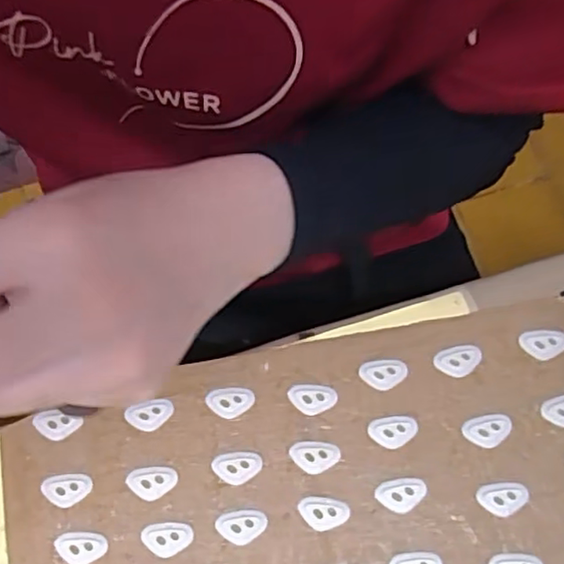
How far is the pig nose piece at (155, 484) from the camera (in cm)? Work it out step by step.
Opposite edges: (125, 482), (177, 482)
Real span ≈ 2.7 cm
Span in the image = 177 - 125 = 52 px
Focal length ≈ 620 px
Depth = focal length * real span / span in the image = 620 * 2.7 / 52 = 32.2 cm
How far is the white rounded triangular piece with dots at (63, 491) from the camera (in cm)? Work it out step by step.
Opposite edges: (40, 491), (92, 488)
Real span ≈ 2.7 cm
Span in the image = sqrt((92 - 40)^2 + (491 - 488)^2) = 52 px
Depth = focal length * real span / span in the image = 620 * 2.7 / 52 = 32.2 cm
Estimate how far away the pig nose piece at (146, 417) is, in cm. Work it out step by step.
Opposite edges: (126, 421), (173, 407)
Real span ≈ 2.7 cm
Span in the image = sqrt((173 - 126)^2 + (421 - 407)^2) = 49 px
Depth = focal length * real span / span in the image = 620 * 2.7 / 49 = 34.2 cm
